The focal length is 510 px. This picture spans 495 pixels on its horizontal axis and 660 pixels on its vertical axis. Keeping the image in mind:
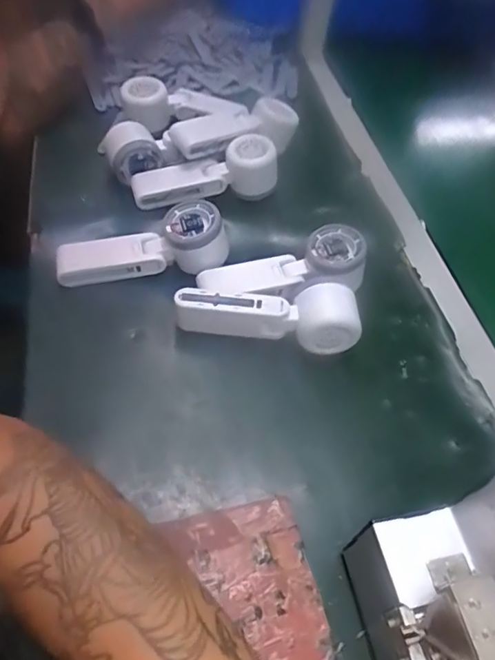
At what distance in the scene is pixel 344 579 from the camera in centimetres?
36.8

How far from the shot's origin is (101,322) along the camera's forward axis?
0.47m

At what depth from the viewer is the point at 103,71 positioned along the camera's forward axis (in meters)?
0.60

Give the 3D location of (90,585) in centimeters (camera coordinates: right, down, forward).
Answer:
(-7.2, 11.7, 23.3)

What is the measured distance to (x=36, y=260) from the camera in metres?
0.50

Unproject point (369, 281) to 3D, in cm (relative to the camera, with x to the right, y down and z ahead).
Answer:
(12.8, -5.1, 53.1)

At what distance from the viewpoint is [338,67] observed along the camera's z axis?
2.730 ft

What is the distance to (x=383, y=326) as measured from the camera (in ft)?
1.65

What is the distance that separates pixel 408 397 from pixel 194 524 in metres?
0.23

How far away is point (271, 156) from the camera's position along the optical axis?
1.795 feet

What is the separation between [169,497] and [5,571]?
15.6 centimetres

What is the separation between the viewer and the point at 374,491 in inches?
15.89

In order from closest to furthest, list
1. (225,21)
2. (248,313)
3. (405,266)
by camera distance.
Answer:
1. (248,313)
2. (405,266)
3. (225,21)

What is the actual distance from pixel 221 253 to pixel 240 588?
0.30 meters

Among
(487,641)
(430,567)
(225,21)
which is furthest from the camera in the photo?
(225,21)

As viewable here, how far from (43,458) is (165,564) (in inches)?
3.32

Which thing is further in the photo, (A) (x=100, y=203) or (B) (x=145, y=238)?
(A) (x=100, y=203)

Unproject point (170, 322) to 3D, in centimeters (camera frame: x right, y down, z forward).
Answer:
(-7.0, -0.7, 46.1)

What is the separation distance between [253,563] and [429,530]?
113mm

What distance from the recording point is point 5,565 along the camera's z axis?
0.24m

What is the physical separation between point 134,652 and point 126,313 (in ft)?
0.98

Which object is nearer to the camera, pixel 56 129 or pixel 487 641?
pixel 487 641

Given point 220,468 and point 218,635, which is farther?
point 220,468
